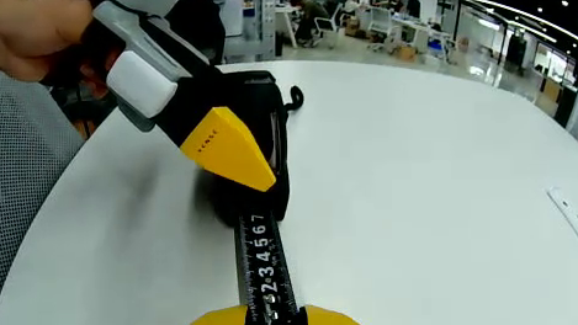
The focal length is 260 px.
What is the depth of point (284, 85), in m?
0.39
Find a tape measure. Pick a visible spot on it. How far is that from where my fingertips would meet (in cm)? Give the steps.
Where the fingertips would meet: pixel (285, 297), depth ≈ 12.5 cm
Tape measure: pixel (269, 298), depth ≈ 11.2 cm
Ahead = object depth − fingertip depth = 11.2 − 12.5 = -1.3 cm
Right of the fingertips ≈ -0.8 cm
Down from the fingertips ≈ -0.6 cm
Distance = √(ahead² + right² + down²) = √((-1.3)² + (-0.8)² + (-0.6)²) = 1.6 cm
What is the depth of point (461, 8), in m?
3.47
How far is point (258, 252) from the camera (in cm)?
13.7
